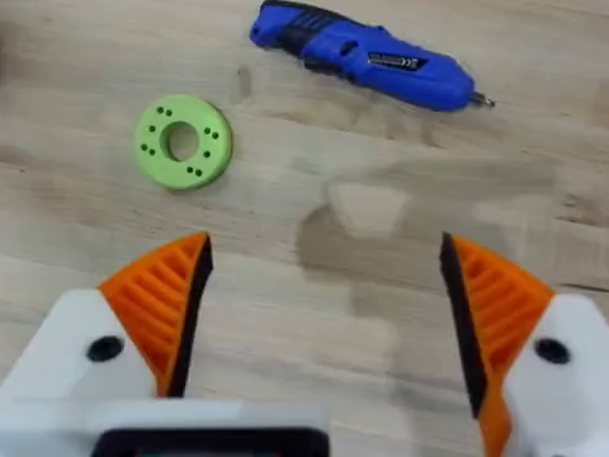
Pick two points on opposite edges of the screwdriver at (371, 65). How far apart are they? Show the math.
Real span ≈ 5.2 cm
Endpoints: (364, 87), (384, 29)
Span in pixels = √((384 - 364)² + (87 - 29)²) = 61 px
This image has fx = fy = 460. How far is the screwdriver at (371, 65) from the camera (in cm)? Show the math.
Depth = focal length · real span / span in pixels = 460 · 5.2 / 61 = 39.2 cm
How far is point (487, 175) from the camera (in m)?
0.440
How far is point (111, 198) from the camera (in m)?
0.461
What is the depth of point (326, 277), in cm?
45.3
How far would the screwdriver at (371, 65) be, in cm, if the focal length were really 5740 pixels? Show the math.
Depth = focal length · real span / span in pixels = 5740 · 5.2 / 61 = 489.3 cm
